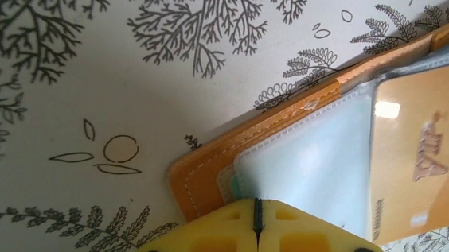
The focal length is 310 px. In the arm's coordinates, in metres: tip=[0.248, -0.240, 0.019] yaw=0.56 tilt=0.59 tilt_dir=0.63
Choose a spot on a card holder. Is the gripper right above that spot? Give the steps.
Card holder: pixel (194, 173)
Where the gripper would land: (245, 203)
Gap right in the image ~ -0.016 m
Gap up in the image ~ 0.021 m
Image right, in the arm's axes = (cos(yaw), sin(yaw)) = (cos(0.56), sin(0.56)) = (0.847, 0.531)
Image up, in the arm's axes = (-sin(yaw), cos(yaw)) = (-0.531, 0.847)
Move = gap right * image right + gap up * image up = -0.016 * (0.847, 0.531) + 0.021 * (-0.531, 0.847) = (-0.025, 0.009) m
Target = tip + move = (0.248, -0.240) + (-0.025, 0.009) = (0.223, -0.231) m
Length of the move = sqrt((-0.025)**2 + 0.009**2) = 0.027 m
Lined up (within 0.02 m)? 0.027 >= 0.02, so no
